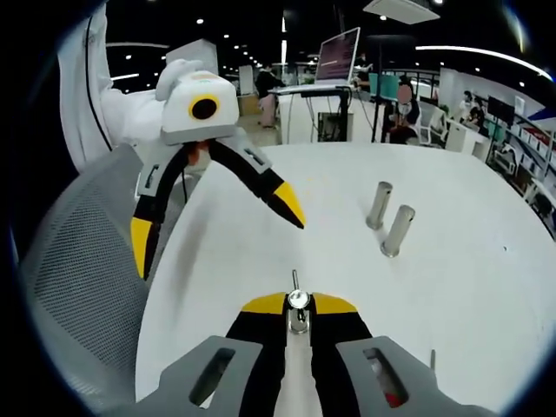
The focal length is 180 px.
**Estimate the distance between the camera and pixel (344, 160). (in m) Answer in a sentence.**
The distance between the lens and pixel (344, 160) is 0.409 metres.

**Quick sanity check: pixel (170, 232) more than 0.12 metres out from the camera?**
yep

**How far away from the viewer does pixel (234, 209) sit? (in m) Answer in a sentence.**
As far as I can tell, pixel (234, 209) is 0.282 metres from the camera.

**Quick one: pixel (410, 166) or pixel (428, 132), which is farther out from the camera? Answer in a sentence.**
As for pixel (428, 132) and pixel (410, 166), the farther away is pixel (428, 132).

**camera to pixel (297, 351) distance pls
(in m) Answer in a sentence.**
Seen from the camera, pixel (297, 351) lies at a depth of 0.125 metres.

